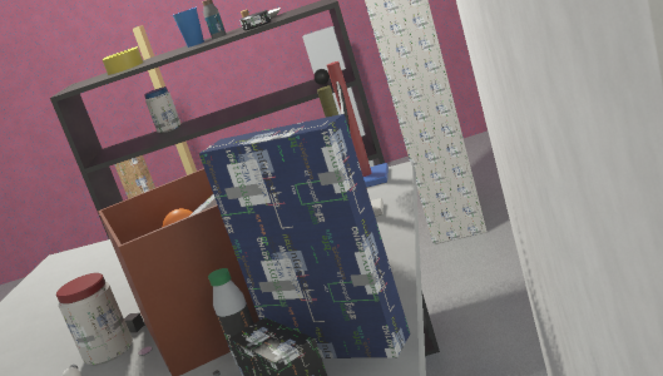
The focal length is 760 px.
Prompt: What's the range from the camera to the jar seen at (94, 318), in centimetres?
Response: 120.3 centimeters.

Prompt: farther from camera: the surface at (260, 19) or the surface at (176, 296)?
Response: The surface at (260, 19).

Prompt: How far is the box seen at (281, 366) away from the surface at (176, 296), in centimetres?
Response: 25.2 centimeters.

